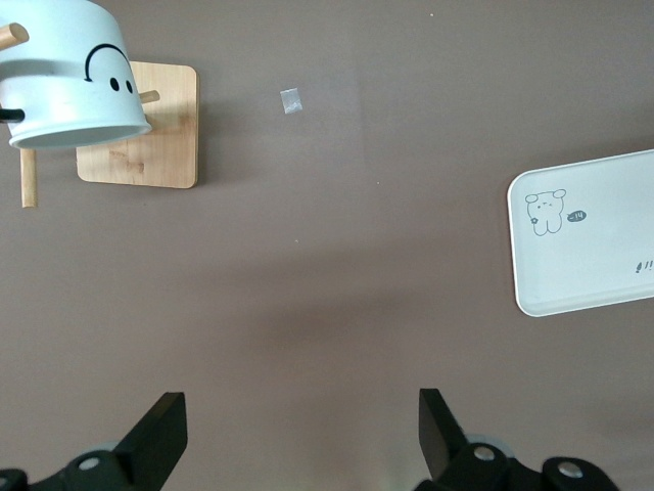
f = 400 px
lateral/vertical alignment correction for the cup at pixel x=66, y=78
left by 164mm, then up by 167mm
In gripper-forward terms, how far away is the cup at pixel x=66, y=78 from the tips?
110mm
